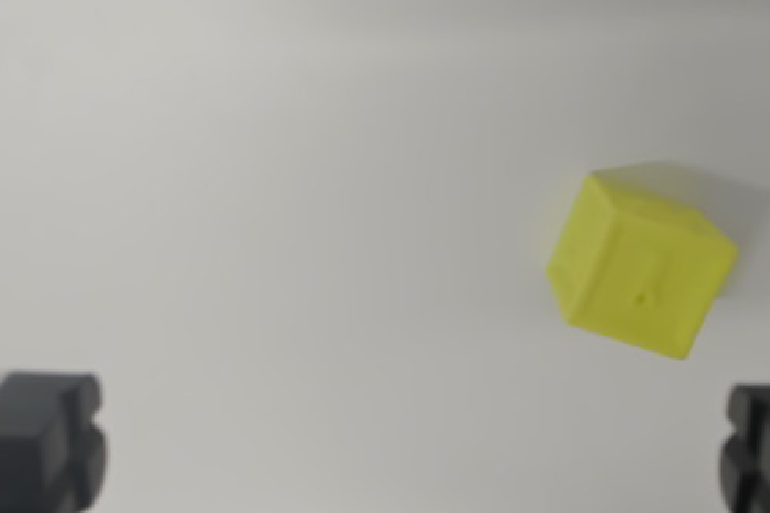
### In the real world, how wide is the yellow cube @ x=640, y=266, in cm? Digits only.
7.0

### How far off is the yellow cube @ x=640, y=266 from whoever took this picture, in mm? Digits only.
323

